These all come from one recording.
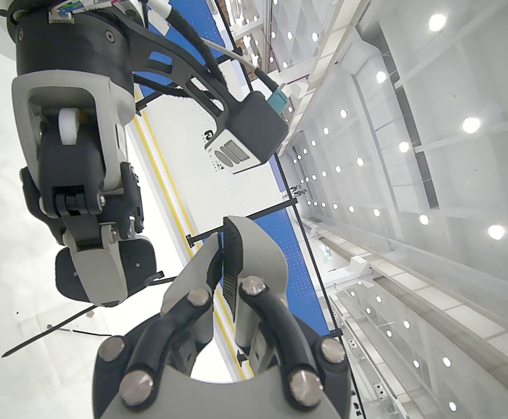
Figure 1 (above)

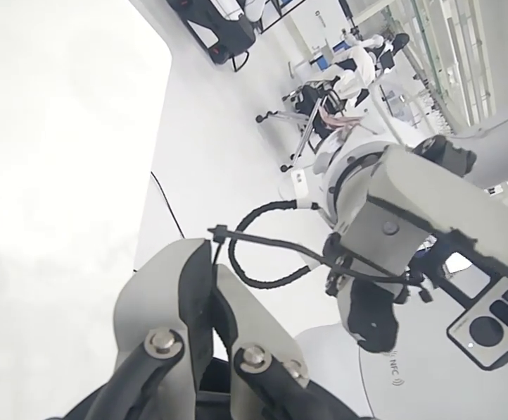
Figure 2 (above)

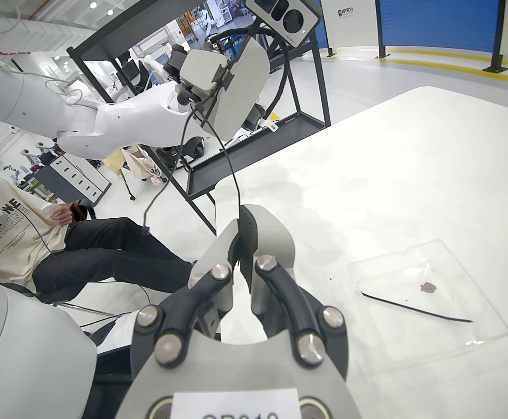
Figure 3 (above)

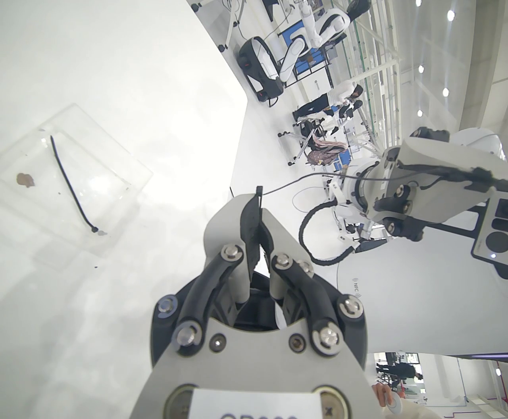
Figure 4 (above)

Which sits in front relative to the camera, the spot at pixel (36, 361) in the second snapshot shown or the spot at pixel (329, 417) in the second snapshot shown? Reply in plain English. It looks like the spot at pixel (329, 417) in the second snapshot shown is nearer.
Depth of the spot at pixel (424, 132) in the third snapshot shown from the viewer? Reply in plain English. Approximately 35 cm.
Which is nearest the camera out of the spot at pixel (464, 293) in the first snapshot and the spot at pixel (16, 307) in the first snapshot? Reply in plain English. The spot at pixel (16, 307) in the first snapshot is in front.
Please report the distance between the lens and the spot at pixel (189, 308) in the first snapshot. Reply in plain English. Estimated at 8 cm.
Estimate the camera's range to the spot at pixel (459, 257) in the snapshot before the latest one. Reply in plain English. I'd estimate 20 cm.
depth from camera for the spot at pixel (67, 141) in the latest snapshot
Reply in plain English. I'd estimate 18 cm.
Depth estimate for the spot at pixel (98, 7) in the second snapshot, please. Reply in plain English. Maybe 52 cm.
